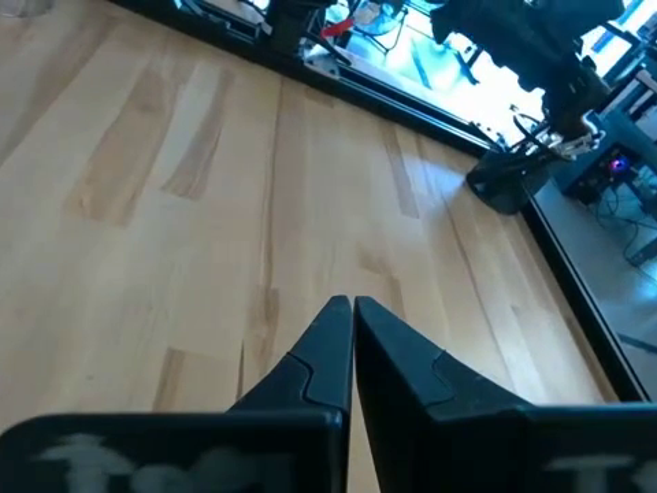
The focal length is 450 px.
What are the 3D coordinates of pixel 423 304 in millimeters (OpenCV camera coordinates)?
(80, 49, 381)

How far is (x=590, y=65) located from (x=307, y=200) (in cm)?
31.8

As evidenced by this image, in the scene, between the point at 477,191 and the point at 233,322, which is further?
the point at 477,191

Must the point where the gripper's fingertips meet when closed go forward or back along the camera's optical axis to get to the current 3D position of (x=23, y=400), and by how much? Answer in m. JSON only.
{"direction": "forward", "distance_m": 0.093}

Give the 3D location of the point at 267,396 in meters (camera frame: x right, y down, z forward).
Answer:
(-0.008, 0.021, 0.061)

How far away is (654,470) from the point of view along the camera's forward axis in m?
0.037

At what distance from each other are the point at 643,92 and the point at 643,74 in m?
0.129

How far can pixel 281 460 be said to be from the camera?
34 millimetres

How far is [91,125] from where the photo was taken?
0.345 meters

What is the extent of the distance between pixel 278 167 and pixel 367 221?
0.098m

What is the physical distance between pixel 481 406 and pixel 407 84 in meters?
0.702

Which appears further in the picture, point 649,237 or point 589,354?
point 649,237

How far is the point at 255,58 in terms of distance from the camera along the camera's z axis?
0.543 meters

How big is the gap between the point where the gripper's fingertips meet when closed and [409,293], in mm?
281

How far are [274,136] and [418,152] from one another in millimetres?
216

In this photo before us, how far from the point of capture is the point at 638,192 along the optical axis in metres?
3.125

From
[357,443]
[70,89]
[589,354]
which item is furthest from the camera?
[589,354]

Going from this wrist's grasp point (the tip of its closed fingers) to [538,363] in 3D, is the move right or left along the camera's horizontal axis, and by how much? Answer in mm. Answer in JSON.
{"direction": "right", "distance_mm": 178}

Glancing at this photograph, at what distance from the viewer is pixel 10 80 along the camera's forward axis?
337 millimetres

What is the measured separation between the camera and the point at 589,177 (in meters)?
3.098

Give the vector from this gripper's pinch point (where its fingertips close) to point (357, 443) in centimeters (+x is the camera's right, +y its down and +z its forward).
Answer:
(1.0, 10.0, 15.8)

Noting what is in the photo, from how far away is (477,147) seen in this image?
65.2 cm

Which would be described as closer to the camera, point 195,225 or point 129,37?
point 195,225

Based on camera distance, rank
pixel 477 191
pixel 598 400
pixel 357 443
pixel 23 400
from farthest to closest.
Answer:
pixel 477 191 → pixel 598 400 → pixel 357 443 → pixel 23 400

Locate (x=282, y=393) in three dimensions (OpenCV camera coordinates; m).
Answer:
(-0.006, 0.020, 0.062)

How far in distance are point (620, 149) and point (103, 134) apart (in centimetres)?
341.8

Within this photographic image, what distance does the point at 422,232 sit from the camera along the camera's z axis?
457 millimetres
